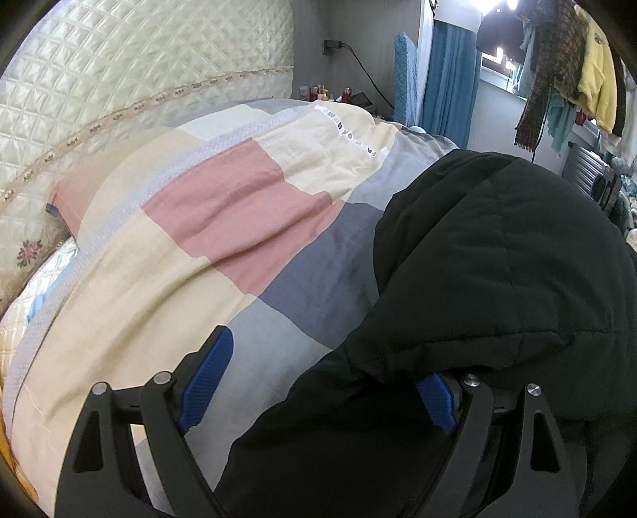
When the spot at (x=449, y=118) and the bedcover at (x=238, y=215) are compared by distance to the camera, the closer is the bedcover at (x=238, y=215).
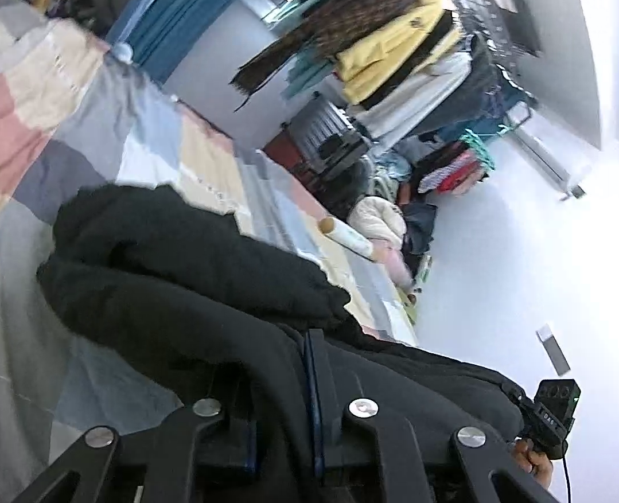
When the spot at (x=156, y=33) and the paper roll at (x=344, y=233) are compared by distance to the camera, the closer is the paper roll at (x=344, y=233).
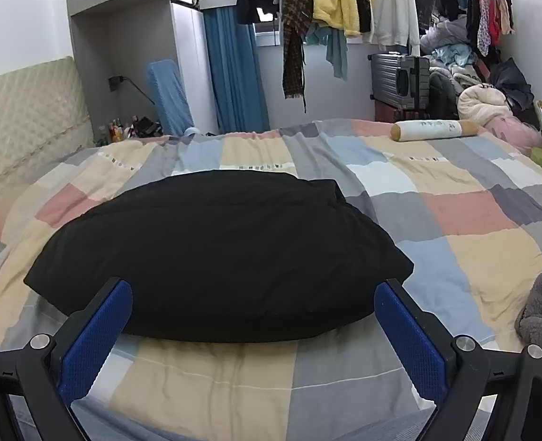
When the rolled bolster at (x=433, y=129) and the spot at (x=260, y=277) are compared by distance to the camera, the closer is the spot at (x=260, y=277).
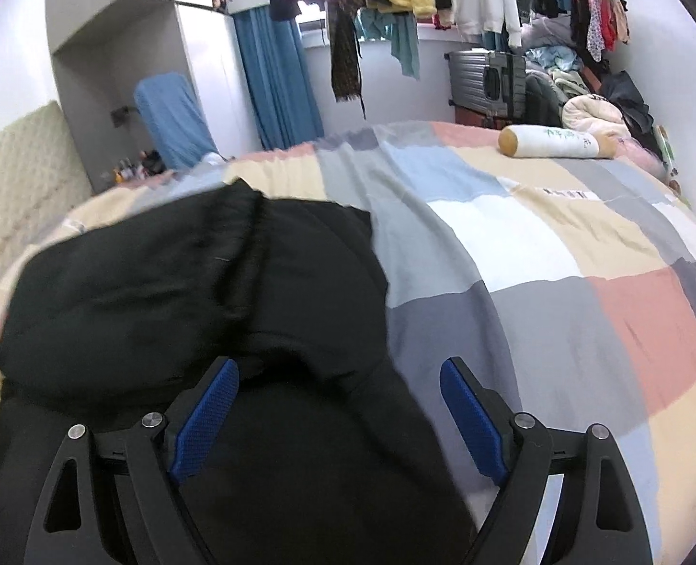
When the spot at (x=434, y=214) and the bolster pillow at (x=551, y=141) are compared by distance to the camera, the closer is the spot at (x=434, y=214).
